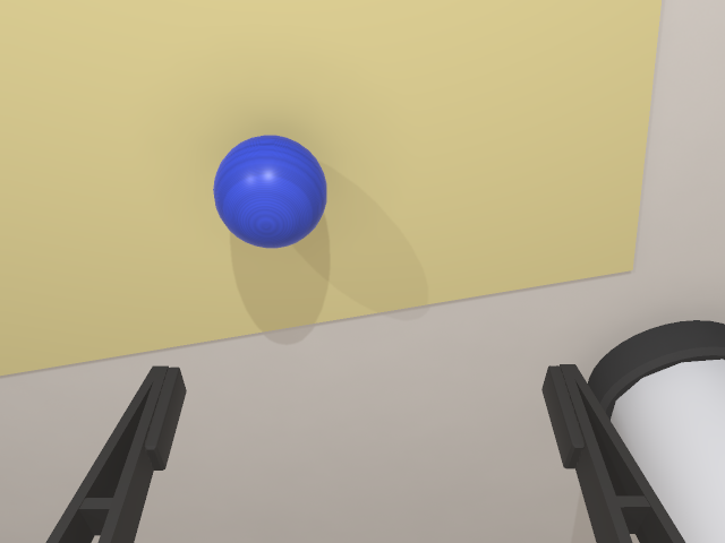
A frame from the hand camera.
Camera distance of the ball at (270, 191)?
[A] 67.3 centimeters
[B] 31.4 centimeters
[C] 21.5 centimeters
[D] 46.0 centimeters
C

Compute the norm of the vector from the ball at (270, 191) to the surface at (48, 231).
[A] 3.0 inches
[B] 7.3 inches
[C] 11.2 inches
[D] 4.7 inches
D

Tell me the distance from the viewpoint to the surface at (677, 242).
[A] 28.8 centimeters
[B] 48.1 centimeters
A

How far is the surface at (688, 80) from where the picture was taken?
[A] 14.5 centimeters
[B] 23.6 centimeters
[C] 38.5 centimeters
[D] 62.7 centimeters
B

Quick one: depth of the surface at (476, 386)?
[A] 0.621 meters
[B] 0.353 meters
B

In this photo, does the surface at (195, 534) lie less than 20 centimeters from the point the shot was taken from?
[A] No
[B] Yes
A

